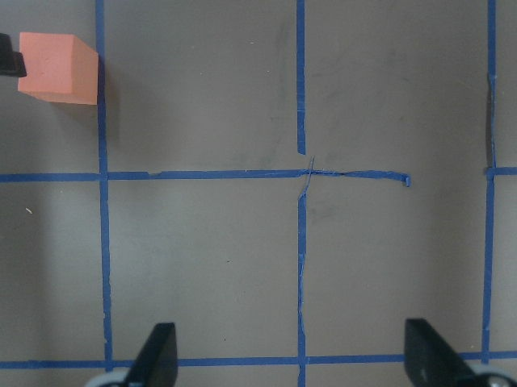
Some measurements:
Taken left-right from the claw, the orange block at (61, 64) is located 22.3 cm left.
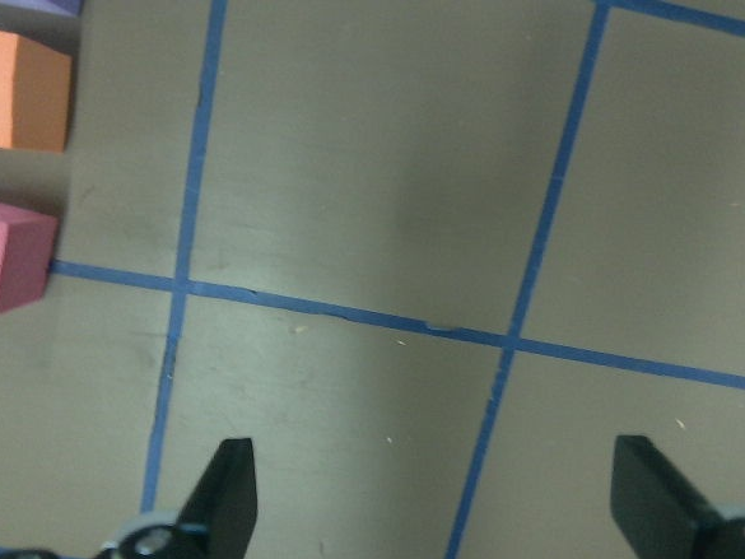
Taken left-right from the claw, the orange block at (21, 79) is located 22.4 cm left.
